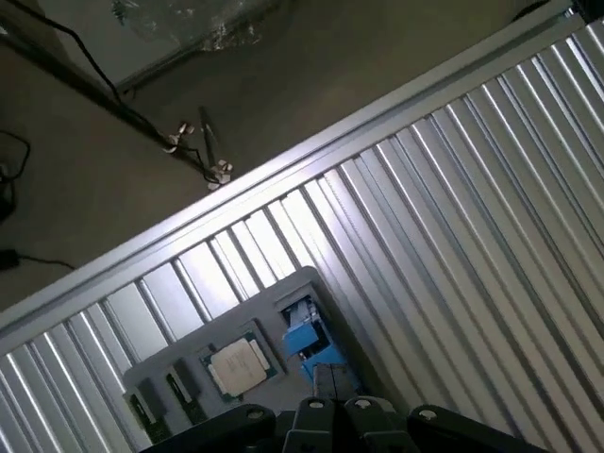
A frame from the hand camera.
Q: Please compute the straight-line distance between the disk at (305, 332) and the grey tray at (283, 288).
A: about 0.15 m
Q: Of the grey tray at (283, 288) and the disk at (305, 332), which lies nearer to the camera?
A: the disk
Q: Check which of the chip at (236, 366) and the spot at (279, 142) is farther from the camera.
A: the spot at (279, 142)
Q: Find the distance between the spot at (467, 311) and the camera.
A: about 0.35 m
